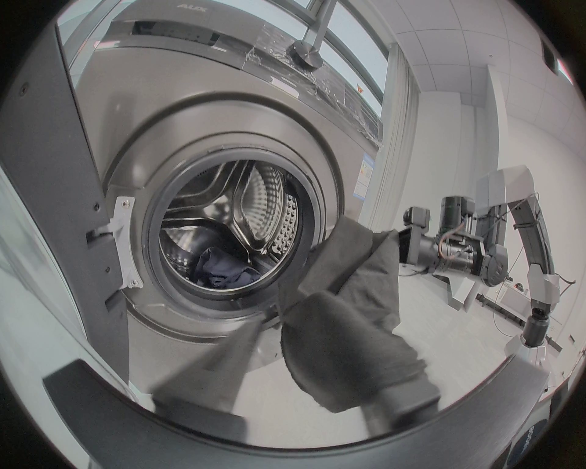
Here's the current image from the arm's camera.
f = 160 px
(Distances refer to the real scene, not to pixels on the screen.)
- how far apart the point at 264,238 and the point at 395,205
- 214.2 cm
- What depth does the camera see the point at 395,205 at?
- 201.0 cm
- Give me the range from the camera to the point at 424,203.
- 182.5 cm
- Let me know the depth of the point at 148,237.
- 16.1 cm
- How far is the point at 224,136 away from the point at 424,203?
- 258.3 cm
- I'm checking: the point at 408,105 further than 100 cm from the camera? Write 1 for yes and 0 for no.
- 1
